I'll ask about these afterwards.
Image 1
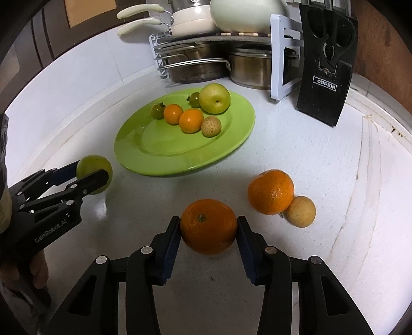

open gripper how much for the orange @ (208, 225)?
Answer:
3.8 centimetres
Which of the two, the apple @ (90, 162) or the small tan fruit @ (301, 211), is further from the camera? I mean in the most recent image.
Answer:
the apple
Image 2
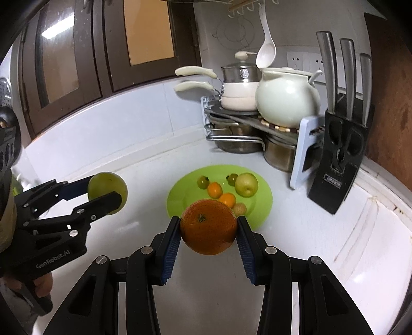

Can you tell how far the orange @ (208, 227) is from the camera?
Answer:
9.6 centimetres
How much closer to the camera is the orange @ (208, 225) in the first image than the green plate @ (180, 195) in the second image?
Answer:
25.3 centimetres
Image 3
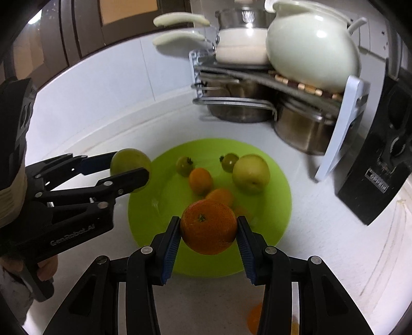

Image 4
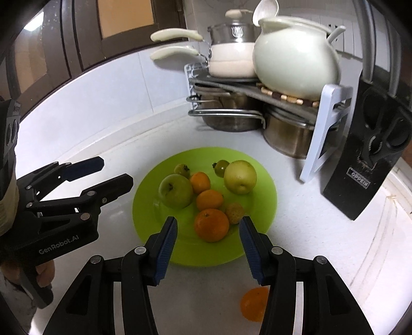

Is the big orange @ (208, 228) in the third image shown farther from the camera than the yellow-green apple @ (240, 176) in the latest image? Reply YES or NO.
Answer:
NO
